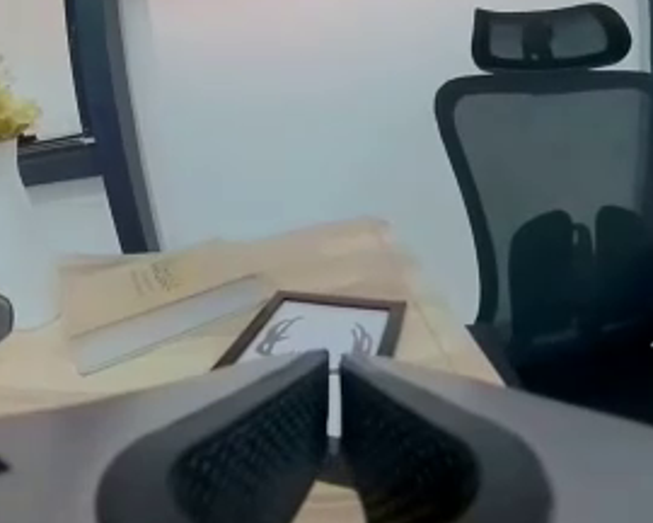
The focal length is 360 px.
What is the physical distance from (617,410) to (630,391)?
0.061m

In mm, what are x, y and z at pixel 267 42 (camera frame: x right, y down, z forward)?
(-152, -530, 782)

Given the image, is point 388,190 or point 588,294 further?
point 388,190

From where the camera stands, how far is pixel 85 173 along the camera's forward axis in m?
0.820

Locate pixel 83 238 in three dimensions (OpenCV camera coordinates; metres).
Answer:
(-0.677, -0.041, 0.924)

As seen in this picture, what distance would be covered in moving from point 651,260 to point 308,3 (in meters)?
0.952

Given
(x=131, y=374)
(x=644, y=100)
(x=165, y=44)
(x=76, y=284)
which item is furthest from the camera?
(x=165, y=44)

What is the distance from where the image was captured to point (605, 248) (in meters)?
0.589

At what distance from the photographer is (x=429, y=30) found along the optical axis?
2.600ft

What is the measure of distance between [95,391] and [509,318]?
2.111 feet

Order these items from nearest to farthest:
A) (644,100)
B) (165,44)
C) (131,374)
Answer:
(131,374) → (644,100) → (165,44)

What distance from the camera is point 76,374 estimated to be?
335 mm

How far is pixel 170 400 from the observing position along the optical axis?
0.266ft

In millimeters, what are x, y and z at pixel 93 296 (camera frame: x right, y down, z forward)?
(-270, 49, 393)

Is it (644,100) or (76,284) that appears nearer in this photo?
(76,284)

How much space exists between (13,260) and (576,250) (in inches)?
34.41

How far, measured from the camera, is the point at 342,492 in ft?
0.733

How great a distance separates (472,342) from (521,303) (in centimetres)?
37.4

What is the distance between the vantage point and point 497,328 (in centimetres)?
65.4

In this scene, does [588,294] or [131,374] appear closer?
[131,374]

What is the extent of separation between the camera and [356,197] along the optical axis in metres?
0.975

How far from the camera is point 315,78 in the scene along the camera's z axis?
83.0 cm

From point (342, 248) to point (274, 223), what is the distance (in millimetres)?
477
